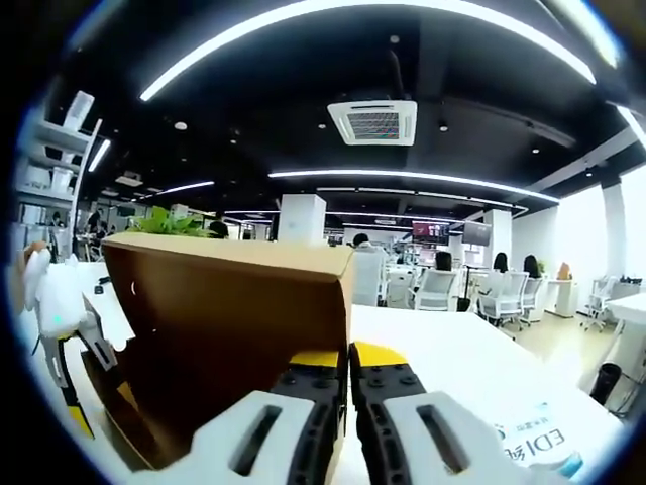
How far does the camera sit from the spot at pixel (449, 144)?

about 265.4 centimetres

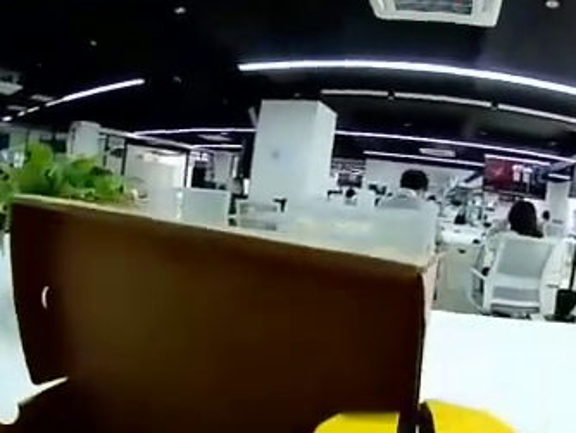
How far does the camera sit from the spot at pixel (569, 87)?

about 295.5 centimetres

